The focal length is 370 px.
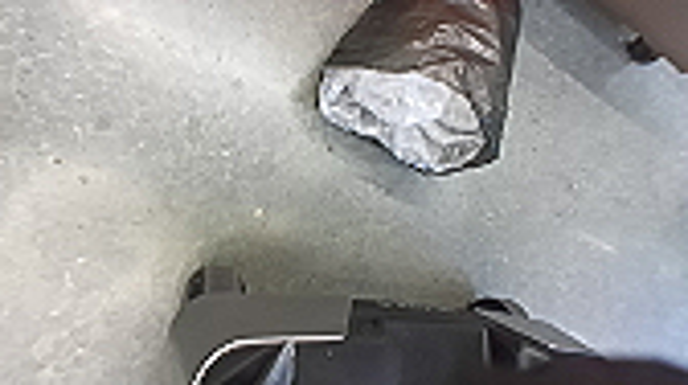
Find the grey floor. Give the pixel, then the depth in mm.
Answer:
(133, 141), 573 mm

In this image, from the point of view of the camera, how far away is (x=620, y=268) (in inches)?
42.95

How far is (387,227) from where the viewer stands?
0.751m

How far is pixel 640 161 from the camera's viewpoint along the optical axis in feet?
3.664

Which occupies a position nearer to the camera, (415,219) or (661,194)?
(415,219)

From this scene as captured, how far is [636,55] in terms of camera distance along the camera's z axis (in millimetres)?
1055

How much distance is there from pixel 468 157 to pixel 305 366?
1.355ft

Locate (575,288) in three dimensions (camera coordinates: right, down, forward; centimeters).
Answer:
(62.8, 26.3, 100.8)

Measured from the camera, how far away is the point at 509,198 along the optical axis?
902 millimetres

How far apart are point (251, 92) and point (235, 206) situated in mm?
200

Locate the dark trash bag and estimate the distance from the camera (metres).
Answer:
[440, 47], 0.518 metres

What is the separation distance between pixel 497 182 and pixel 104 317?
2.708 ft

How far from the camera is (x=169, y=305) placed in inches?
23.47

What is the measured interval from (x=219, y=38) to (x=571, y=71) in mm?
885

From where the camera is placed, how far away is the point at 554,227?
971 millimetres

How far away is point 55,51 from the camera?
0.531 metres

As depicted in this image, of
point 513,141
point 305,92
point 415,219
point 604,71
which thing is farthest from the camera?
point 604,71

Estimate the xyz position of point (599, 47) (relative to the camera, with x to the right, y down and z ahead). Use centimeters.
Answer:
(70.3, -39.9, 102.1)
